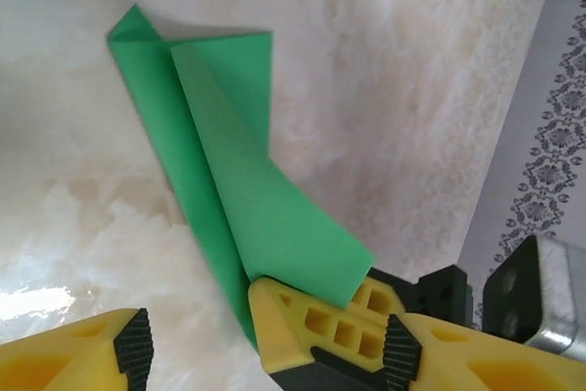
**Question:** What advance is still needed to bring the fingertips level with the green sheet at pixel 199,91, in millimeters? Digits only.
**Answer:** 76

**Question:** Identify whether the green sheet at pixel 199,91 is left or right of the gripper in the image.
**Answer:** left

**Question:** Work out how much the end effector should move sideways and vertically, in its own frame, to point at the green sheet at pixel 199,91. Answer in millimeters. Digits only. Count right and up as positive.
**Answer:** -24, 32

